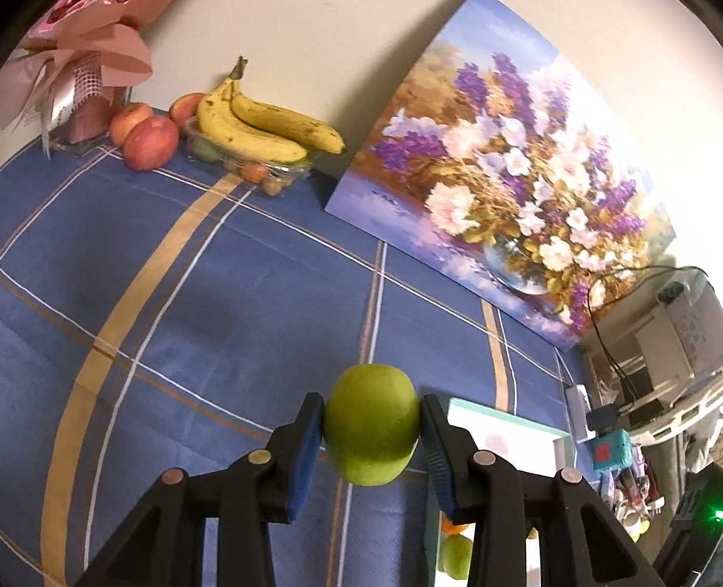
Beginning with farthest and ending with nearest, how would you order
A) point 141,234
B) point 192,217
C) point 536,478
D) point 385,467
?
point 192,217
point 141,234
point 385,467
point 536,478

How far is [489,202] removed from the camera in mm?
385

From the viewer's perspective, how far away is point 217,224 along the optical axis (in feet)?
0.984

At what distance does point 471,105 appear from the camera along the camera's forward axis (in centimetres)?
30.7

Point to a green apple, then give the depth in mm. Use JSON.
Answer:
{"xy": [371, 425], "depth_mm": 97}

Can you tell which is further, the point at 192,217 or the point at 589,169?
the point at 589,169

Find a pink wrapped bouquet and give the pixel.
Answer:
(86, 53)

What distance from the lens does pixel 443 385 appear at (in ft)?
1.073

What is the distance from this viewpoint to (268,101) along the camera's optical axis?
1.198ft

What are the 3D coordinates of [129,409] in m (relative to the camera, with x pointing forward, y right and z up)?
(0.162, -0.177, -0.082)

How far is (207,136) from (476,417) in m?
0.479

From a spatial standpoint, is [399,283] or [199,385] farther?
[399,283]

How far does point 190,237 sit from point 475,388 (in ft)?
1.242

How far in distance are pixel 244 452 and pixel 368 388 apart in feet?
0.506

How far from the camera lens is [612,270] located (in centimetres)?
42.5

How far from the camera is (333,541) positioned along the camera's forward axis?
0.178 metres

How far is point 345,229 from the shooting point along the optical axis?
1.324ft

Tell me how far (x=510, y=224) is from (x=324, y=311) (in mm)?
304

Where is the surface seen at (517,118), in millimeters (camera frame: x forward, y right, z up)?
(307, 202, 238)
